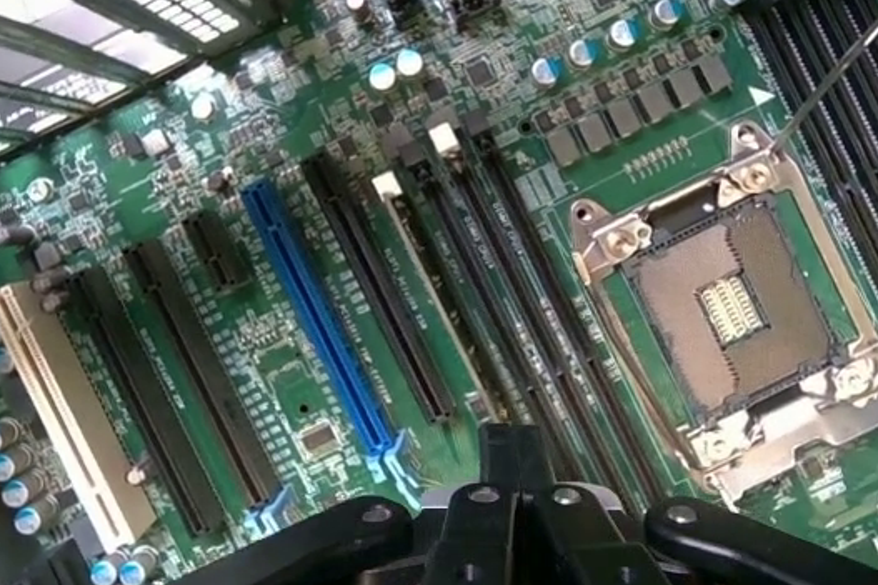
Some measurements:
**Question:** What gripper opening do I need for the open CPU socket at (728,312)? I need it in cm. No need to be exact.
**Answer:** Close to 8cm.

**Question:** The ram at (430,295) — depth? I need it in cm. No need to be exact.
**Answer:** Roughly 21cm from the viewpoint.

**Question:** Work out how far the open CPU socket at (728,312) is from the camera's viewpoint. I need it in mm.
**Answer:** That's 206mm.

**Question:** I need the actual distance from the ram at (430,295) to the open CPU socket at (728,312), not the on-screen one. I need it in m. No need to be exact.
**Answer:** Looks like 0.09m.

